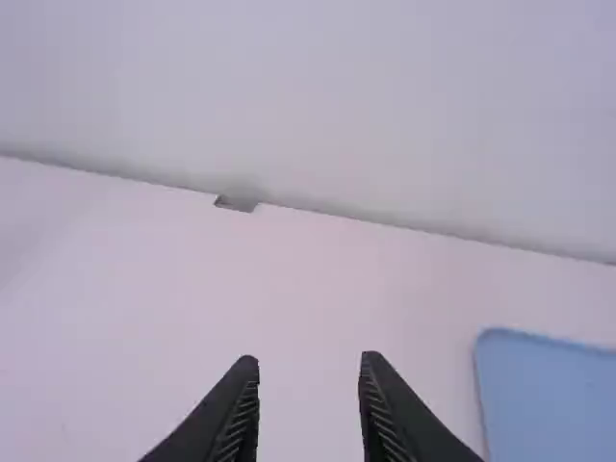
The z-distance from the camera to the spot at pixel [463, 306] is 46.2 centimeters.
The spot at pixel [119, 278] lies at a distance from the spot at pixel [224, 139] of about 25.5 centimeters.
The spot at pixel [580, 178] appears at a camera distance of 49.5 centimeters.
From where the picture was taken, the spot at pixel [157, 155] is about 62.4 centimeters away.
